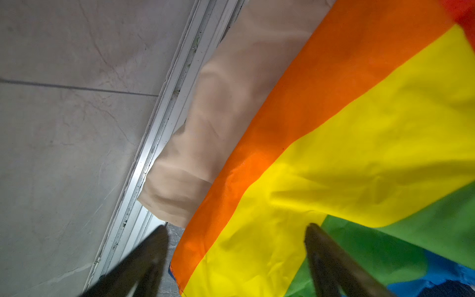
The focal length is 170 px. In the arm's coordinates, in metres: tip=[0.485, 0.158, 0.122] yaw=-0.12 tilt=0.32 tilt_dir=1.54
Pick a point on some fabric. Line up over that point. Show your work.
Fabric: pixel (269, 33)
Spot straight below the gripper: (236, 205)
Offset right in the image ≈ 0.026 m
Offset up in the image ≈ 0.123 m
Image right, in the arm's axes = (cos(yaw), sin(yaw)) = (cos(-0.12), sin(-0.12)) = (0.993, -0.120)
Image up, in the arm's axes = (-sin(yaw), cos(yaw)) = (0.120, 0.993)
Move = offset right × image right + offset up × image up = 0.026 × (0.993, -0.120) + 0.123 × (0.120, 0.993) = (0.041, 0.119) m
Target = tip + move = (0.485, 0.158) + (0.041, 0.119) = (0.526, 0.277) m
Length of the move = √(0.041² + 0.119²) = 0.126 m
Lined up already (within 0.02 m)? 0.126 ≥ 0.02, so no
